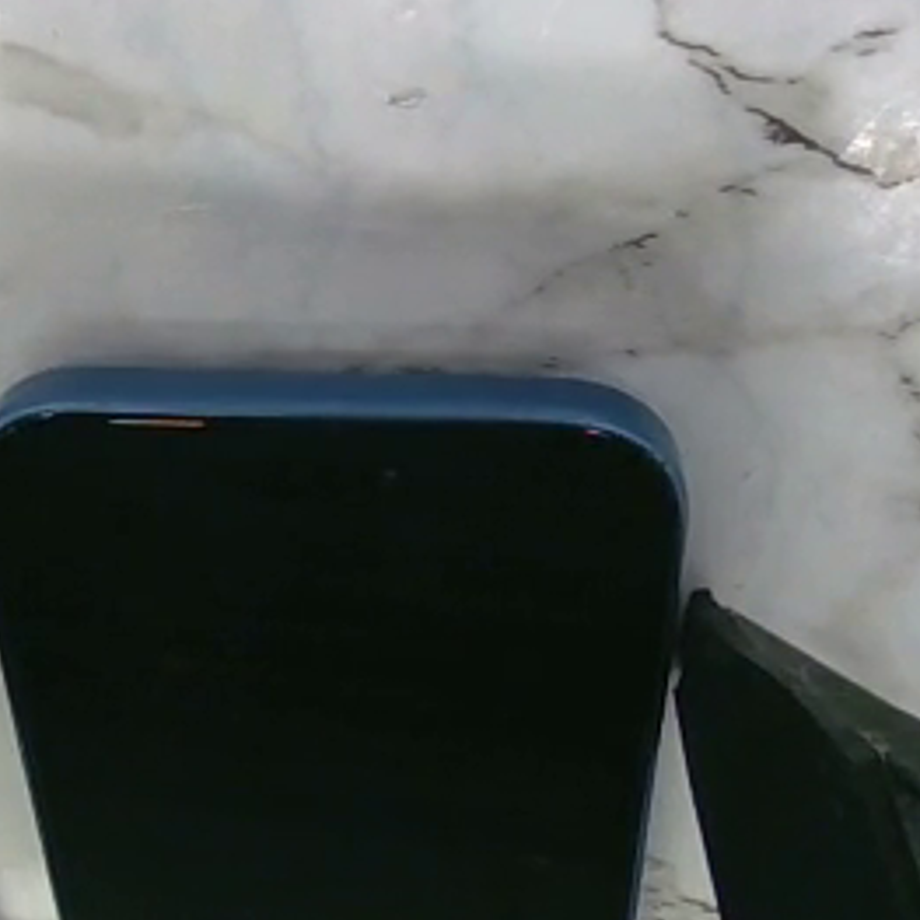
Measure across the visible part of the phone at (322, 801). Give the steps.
True span ≈ 7.0 cm
Edge pixels: (33, 789), (644, 815)
Span in the image = √((644 - 33)² + (815 - 789)²) = 612 px
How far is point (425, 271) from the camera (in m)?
0.131
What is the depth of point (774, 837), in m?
0.115
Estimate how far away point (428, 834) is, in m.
0.159
